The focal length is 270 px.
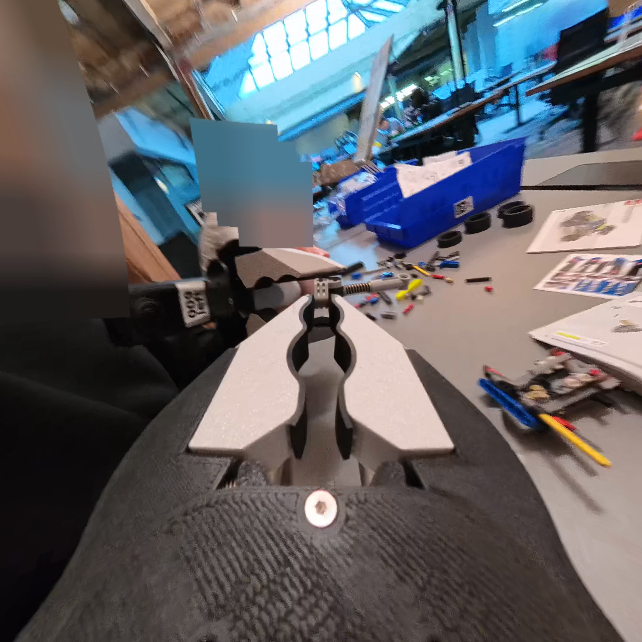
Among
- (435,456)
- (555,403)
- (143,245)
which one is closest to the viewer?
(435,456)

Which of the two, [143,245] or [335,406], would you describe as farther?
[143,245]

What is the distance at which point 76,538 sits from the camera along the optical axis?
0.163 metres

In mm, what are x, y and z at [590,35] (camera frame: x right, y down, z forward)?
(2902, -3074, 2898)

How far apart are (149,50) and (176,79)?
431mm

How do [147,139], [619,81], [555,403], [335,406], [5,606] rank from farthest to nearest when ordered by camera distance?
[147,139], [619,81], [335,406], [555,403], [5,606]

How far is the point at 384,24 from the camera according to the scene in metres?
4.975

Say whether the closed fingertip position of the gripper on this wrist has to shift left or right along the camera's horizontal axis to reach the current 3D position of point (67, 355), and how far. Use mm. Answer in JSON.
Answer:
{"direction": "left", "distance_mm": 210}

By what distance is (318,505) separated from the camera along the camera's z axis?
52mm

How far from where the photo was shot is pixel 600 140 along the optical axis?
223.3cm

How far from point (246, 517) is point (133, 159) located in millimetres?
6177

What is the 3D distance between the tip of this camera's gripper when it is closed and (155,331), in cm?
14.3

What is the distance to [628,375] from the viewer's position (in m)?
0.182

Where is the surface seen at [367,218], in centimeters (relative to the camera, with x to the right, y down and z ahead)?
(12.4, -27.0, 71.1)

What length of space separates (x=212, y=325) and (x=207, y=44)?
556.3 centimetres

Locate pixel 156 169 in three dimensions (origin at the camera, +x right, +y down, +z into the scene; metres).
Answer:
(-3.014, -2.787, 4.950)

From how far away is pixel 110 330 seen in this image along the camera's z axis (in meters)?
0.187

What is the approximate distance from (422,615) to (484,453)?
36 millimetres

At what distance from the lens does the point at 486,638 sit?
37mm

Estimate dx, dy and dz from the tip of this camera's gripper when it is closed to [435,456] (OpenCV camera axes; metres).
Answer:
(0.027, 0.046, -0.090)

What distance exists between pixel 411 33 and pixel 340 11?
1.350 metres

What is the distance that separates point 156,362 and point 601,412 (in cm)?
39.4

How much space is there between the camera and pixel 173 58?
13.096 feet

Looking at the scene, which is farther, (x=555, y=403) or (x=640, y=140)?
(x=640, y=140)

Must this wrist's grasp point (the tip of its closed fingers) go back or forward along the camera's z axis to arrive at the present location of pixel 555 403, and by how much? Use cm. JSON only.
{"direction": "forward", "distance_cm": 3.8}

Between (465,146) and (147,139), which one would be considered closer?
(465,146)

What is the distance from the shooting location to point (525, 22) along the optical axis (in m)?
4.409
